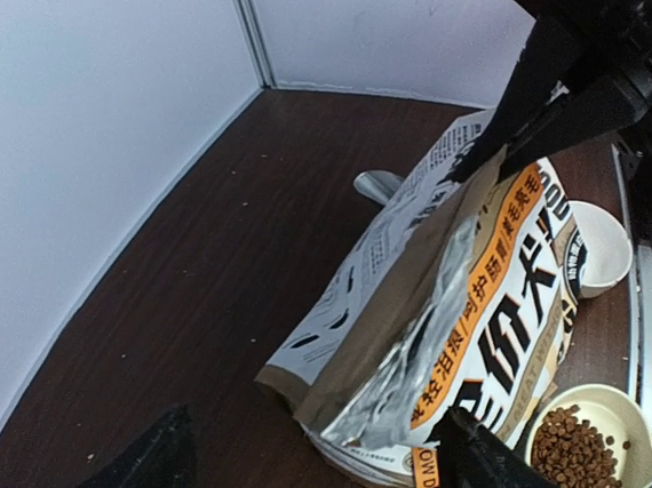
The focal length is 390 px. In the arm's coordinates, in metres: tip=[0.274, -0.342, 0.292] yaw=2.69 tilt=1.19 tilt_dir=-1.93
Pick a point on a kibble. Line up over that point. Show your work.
Kibble: at (571, 456)
Where the gripper would land: (370, 482)
Error right in the image ≈ 0.165 m
Error up in the image ≈ 0.000 m
Image right, in the arm's axes = (cos(yaw), sin(yaw)) = (cos(2.69), sin(2.69)) = (-0.900, 0.436)
Image up, in the arm's axes = (-sin(yaw), cos(yaw)) = (-0.436, -0.900)
Move = error right × image right + error up × image up = 0.165 × (-0.900, 0.436) + 0.000 × (-0.436, -0.900) = (-0.149, 0.072) m
New position = tip + move = (0.274, -0.342) + (-0.149, 0.072) = (0.125, -0.270) m
Distance to move = √((-0.149)² + 0.072²) = 0.165 m
Already lined up (within 0.02 m)? 0.165 ≥ 0.02, so no
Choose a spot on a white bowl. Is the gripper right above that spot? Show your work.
White bowl: at (606, 241)
Where the gripper would land: (370, 482)
Error right in the image ≈ 0.291 m
Error up in the image ≈ 0.214 m
Image right, in the arm's axes = (cos(yaw), sin(yaw)) = (cos(2.69), sin(2.69)) = (-0.900, 0.436)
Image up, in the arm's axes = (-sin(yaw), cos(yaw)) = (-0.436, -0.900)
Move = error right × image right + error up × image up = 0.291 × (-0.900, 0.436) + 0.214 × (-0.436, -0.900) = (-0.355, -0.066) m
New position = tip + move = (0.274, -0.342) + (-0.355, -0.066) = (-0.081, -0.408) m
Distance to move = √((-0.355)² + (-0.066)²) = 0.361 m
Lined up (within 0.02 m)? 0.361 ≥ 0.02, so no
